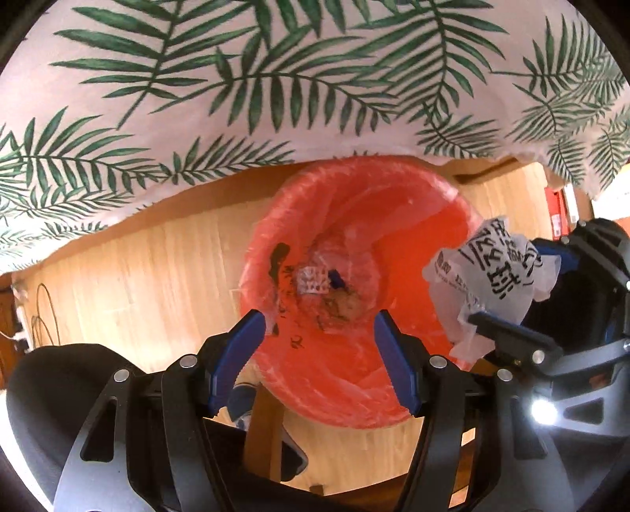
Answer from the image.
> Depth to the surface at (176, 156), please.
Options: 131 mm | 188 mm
131 mm
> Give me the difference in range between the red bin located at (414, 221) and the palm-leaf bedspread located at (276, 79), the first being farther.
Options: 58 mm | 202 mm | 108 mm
202 mm
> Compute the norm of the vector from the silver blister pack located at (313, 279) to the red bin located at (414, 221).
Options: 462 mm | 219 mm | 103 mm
219 mm
